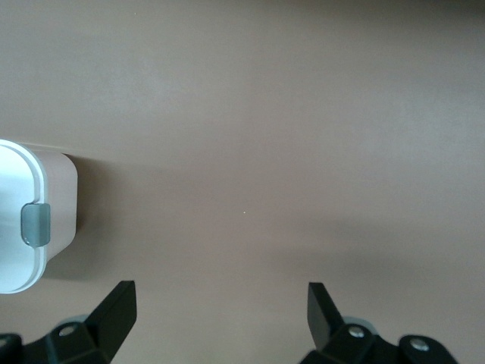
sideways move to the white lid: 307mm left
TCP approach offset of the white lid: 263mm
